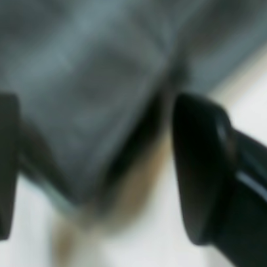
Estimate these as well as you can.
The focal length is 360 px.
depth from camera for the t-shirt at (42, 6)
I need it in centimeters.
The t-shirt at (42, 6) sits about 13.4 centimeters away.
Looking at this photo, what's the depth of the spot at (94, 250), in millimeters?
136 millimeters.
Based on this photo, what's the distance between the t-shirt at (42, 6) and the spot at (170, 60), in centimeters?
Around 5.2 centimeters.
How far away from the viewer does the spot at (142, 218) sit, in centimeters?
About 13.6 centimeters from the camera.
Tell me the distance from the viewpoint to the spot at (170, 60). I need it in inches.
Close to 5.2 inches.
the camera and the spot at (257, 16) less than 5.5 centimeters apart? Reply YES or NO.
NO
